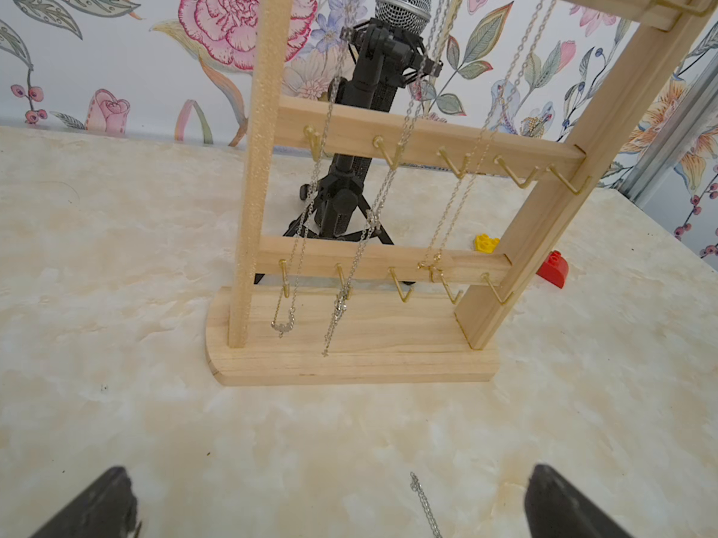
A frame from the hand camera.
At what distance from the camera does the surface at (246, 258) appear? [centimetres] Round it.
It's about 24 centimetres away.
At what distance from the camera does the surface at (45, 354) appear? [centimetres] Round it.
It's about 26 centimetres away.
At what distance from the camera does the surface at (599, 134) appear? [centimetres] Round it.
It's about 26 centimetres away.
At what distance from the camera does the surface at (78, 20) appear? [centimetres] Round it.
It's about 42 centimetres away.
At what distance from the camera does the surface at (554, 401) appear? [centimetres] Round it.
It's about 36 centimetres away.
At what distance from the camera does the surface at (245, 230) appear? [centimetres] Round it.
It's about 23 centimetres away.
